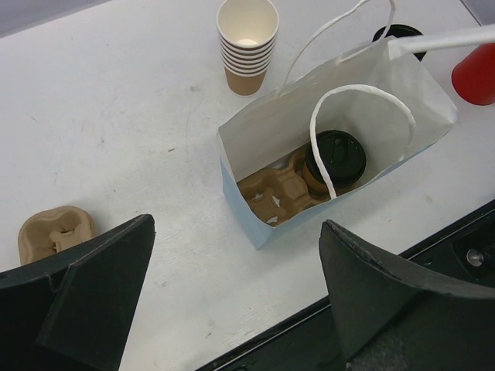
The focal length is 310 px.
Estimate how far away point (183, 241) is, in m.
0.510
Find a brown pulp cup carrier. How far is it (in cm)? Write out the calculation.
Pixel: (52, 231)
Edge pixels: (18, 244), (89, 216)
Size in the image = √((89 − 18)² + (244 − 216)²) = 76 px
Real size ≈ 10.7 cm
Depth = focal length × real size ÷ size in the image = 310 × 10.7 ÷ 76 = 43.6 cm
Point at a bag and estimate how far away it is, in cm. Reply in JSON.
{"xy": [373, 107], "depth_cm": 38.8}
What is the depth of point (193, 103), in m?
0.571
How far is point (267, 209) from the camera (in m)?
0.527
